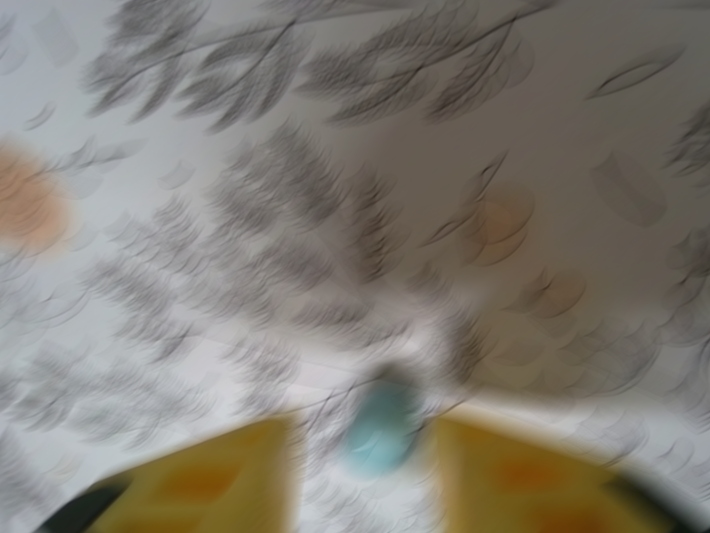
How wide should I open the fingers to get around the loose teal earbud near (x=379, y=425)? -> Approx. 1.5 cm.
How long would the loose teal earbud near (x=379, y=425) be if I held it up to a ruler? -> Approx. 2.2 cm.
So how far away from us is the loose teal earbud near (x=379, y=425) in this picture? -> Approx. 9.9 cm.
